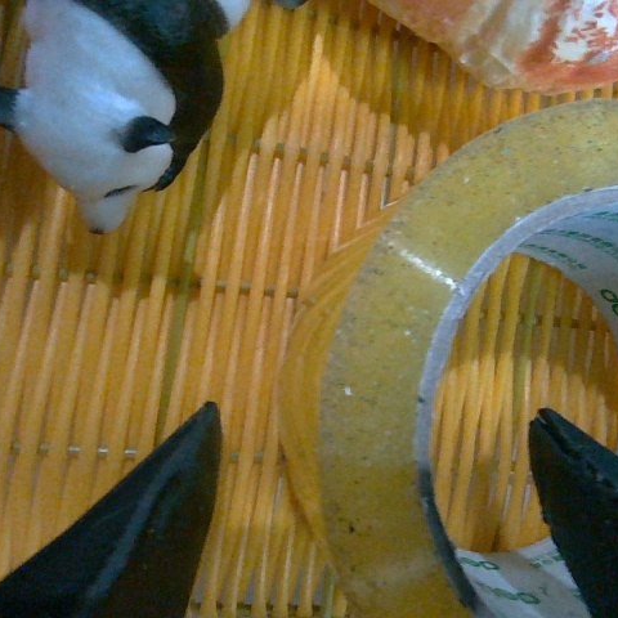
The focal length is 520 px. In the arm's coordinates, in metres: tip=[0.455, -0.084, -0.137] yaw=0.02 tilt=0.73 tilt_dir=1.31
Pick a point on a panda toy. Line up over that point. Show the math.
Panda toy: pixel (107, 104)
Going straight down, the gripper lands at: (368, 423)
Offset right in the image ≈ -0.051 m
Offset up in the image ≈ 0.050 m
Image right, in the arm's axes = (cos(yaw), sin(yaw)) = (cos(0.02), sin(0.02)) = (1.000, 0.020)
Image up, in the arm's axes = (-sin(yaw), cos(yaw)) = (-0.020, 1.000)
Move = offset right × image right + offset up × image up = -0.051 × (1.000, 0.020) + 0.050 × (-0.020, 1.000) = (-0.052, 0.049) m
New position = tip + move = (0.455, -0.084) + (-0.052, 0.049) = (0.403, -0.035) m
Distance to move = √((-0.052)² + 0.049²) = 0.071 m
Lined up before the move (within 0.02 m)? 0.071 ≥ 0.02, so no
